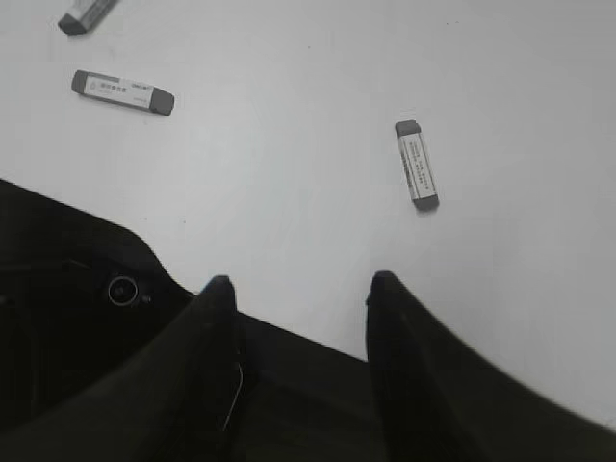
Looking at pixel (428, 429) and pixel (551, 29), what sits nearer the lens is pixel (428, 429).
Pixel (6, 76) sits 12.3 inches from the camera.
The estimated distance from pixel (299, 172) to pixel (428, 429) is 9.9 inches.
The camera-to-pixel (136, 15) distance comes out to 12.6 inches.
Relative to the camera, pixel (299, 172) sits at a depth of 12.5 inches.
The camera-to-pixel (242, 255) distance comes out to 12.1 inches.
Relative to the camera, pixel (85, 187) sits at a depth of 12.1 inches.
